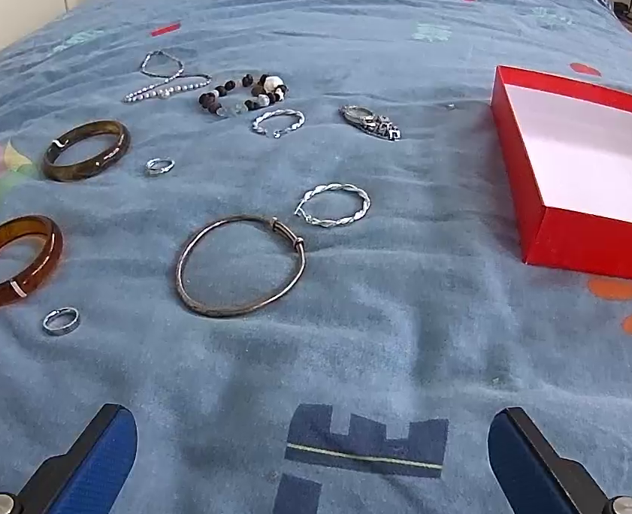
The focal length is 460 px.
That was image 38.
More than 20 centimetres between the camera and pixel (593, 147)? yes
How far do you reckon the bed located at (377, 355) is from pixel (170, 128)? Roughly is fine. roughly 26 centimetres
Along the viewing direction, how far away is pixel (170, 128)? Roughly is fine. roughly 35 centimetres
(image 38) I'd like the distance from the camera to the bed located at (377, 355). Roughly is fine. roughly 19 centimetres
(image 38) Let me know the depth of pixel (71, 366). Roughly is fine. roughly 19 centimetres
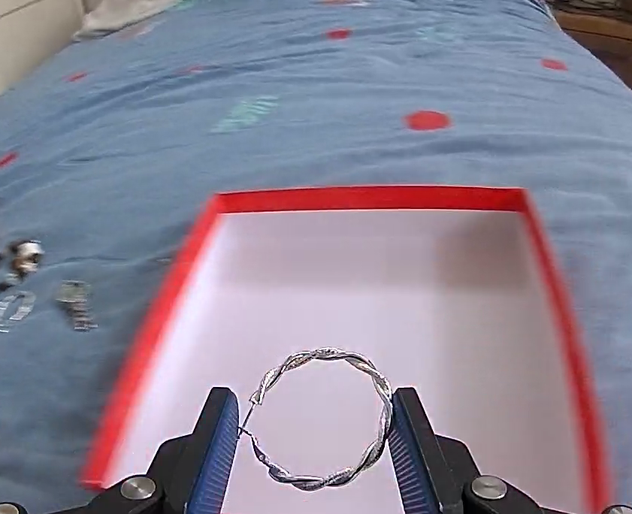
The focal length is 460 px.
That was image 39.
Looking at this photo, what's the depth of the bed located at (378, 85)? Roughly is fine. roughly 53 centimetres
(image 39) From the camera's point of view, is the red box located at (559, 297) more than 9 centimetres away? yes
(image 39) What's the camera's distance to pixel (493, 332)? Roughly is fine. roughly 23 centimetres
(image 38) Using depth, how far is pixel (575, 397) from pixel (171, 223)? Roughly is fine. roughly 23 centimetres
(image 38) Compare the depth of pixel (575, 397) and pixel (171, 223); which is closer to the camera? pixel (575, 397)
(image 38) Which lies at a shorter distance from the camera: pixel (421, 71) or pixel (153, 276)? pixel (153, 276)
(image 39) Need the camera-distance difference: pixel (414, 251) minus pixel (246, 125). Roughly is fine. roughly -18 centimetres
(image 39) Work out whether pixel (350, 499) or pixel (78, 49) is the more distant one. pixel (78, 49)
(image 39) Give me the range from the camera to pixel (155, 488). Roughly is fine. roughly 7 centimetres
